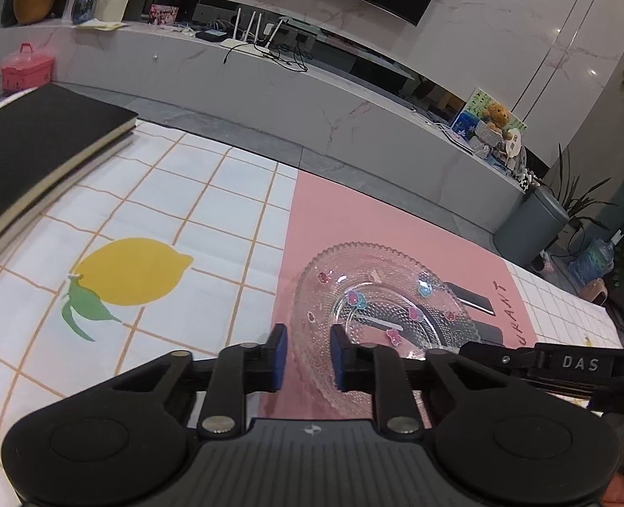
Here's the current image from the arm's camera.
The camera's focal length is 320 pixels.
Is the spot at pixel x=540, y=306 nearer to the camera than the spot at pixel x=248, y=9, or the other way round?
spot at pixel x=540, y=306
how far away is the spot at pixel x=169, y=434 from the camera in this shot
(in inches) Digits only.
2.0
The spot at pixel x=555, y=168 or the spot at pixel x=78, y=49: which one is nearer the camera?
spot at pixel x=78, y=49
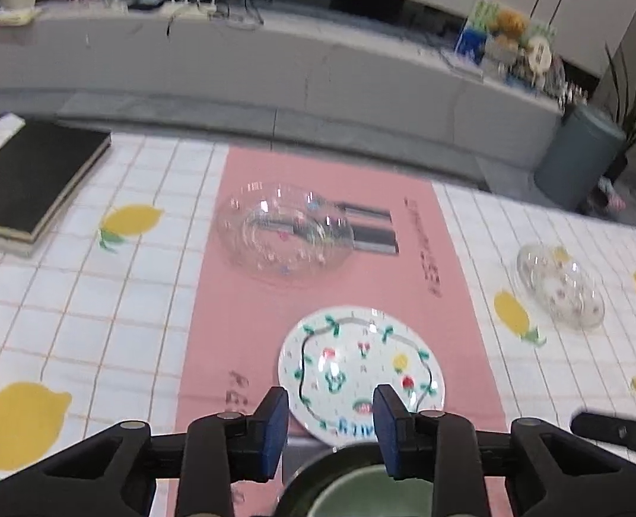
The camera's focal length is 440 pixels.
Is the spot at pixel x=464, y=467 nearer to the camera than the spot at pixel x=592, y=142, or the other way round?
spot at pixel x=464, y=467
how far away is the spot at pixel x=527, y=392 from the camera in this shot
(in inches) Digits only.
15.9
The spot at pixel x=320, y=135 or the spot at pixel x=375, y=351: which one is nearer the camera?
spot at pixel x=375, y=351
